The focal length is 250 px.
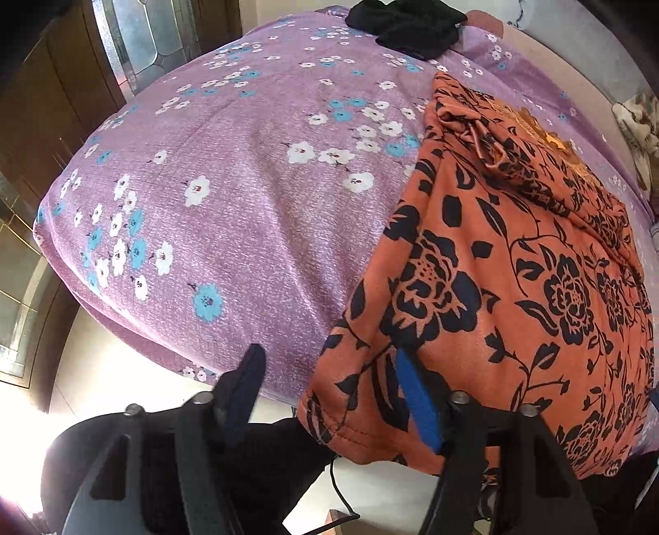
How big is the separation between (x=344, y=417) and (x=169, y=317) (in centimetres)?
12.0

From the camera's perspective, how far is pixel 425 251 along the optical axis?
131mm

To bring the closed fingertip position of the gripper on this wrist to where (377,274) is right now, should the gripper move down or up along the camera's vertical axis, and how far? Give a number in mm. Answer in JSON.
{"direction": "up", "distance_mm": 39}

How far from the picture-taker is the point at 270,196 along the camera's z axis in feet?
0.488

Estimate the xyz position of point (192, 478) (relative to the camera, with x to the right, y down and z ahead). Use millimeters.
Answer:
(-33, 48, 41)

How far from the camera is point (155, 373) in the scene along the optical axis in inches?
18.96

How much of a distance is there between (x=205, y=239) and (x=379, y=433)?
0.489ft

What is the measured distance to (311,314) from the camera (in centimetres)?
12.9

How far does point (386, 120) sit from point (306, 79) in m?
0.130

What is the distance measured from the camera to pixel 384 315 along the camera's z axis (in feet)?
0.400

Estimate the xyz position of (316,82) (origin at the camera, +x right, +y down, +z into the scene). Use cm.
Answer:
(-1.4, -23.9, 23.1)

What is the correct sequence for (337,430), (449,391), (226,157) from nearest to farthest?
(449,391) → (337,430) → (226,157)

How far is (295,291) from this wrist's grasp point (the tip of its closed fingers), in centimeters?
3.5

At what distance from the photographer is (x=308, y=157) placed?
0.542 ft

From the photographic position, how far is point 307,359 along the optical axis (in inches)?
5.07

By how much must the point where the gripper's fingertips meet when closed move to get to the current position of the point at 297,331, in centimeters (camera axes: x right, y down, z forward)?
(-1.6, -0.9, -0.1)

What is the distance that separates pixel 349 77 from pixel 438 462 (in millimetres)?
396

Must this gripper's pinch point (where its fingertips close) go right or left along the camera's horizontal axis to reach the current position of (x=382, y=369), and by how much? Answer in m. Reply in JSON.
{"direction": "right", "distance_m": 0.027}

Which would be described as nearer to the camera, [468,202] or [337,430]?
[337,430]

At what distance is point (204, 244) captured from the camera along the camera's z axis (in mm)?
141

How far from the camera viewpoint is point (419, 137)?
19.0cm

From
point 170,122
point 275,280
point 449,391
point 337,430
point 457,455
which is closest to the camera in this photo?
point 457,455

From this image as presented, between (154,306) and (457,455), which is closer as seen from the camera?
(457,455)

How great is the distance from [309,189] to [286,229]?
34 mm

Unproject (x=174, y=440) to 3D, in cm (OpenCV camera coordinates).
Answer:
(-5.2, 5.2, 6.1)

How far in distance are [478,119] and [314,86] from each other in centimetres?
18.2

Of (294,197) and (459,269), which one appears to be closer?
(459,269)
